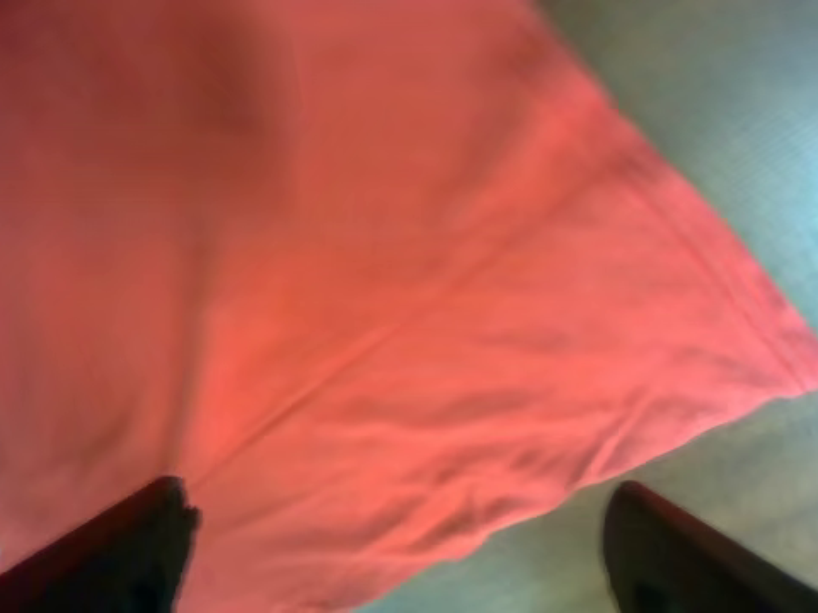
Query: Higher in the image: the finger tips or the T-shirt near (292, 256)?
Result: In the image, the T-shirt near (292, 256) appears higher than the finger tips.
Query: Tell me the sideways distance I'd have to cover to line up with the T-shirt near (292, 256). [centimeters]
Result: About 4.7 cm left.
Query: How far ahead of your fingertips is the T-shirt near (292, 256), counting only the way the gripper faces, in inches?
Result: The T-shirt near (292, 256): 6.3 in.
